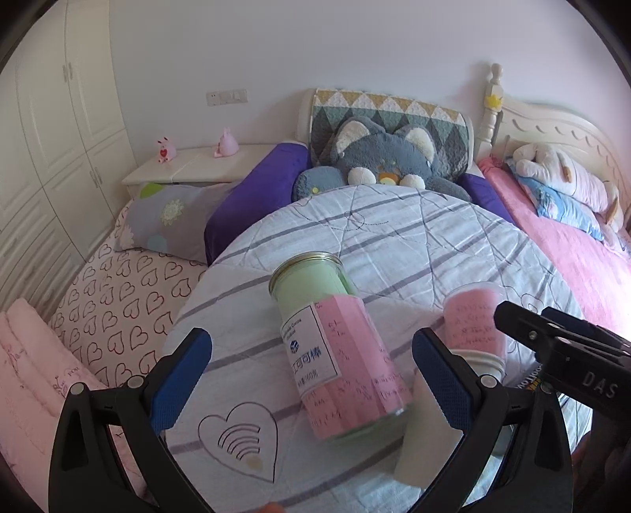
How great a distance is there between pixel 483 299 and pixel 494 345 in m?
0.041

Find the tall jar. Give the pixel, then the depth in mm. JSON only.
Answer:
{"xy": [339, 351], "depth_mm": 134}

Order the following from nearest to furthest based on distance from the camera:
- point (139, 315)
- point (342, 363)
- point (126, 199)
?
point (342, 363), point (139, 315), point (126, 199)

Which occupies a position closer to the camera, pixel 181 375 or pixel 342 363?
pixel 181 375

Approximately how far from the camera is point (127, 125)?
3.924 feet

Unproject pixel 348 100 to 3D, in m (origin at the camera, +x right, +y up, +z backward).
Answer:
(0.157, 0.651, -0.829)

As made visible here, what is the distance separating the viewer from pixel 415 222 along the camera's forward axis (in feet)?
1.041

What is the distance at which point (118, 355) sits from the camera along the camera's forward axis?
57.7 centimetres

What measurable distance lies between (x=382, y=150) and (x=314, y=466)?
855mm

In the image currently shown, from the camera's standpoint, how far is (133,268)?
0.845 meters

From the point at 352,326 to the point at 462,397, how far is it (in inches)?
3.47

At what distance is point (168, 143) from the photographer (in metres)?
1.160

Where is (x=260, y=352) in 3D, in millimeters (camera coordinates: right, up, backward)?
(-42, -79, -193)

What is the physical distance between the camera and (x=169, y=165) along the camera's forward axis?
1121mm

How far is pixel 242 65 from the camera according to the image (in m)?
0.886

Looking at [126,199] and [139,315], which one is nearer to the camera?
[139,315]

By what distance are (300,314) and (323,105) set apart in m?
0.954

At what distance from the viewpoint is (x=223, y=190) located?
2.907 ft
